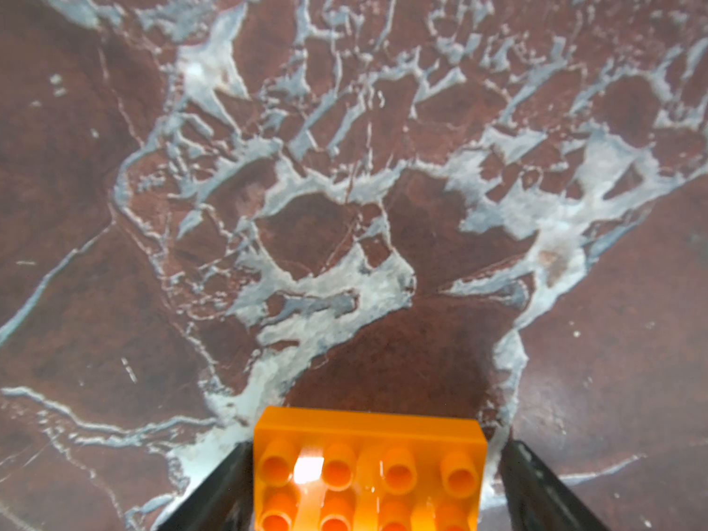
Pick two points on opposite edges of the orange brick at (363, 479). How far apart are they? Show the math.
Actual size ≈ 5.8 cm
Opposite edges: (255, 472), (480, 488)
Size in pixels = √((480 - 255)² + (488 - 472)²) = 226 px
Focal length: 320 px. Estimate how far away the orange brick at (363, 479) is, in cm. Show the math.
Distance from the camera = focal length · actual size / size in pixels = 320 · 5.8 / 226 = 8.2 cm
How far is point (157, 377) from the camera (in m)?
0.094
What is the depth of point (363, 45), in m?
0.079
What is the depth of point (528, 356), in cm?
9.2
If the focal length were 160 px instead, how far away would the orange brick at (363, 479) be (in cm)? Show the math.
Distance from the camera = focal length · actual size / size in pixels = 160 · 5.8 / 226 = 4.1 cm
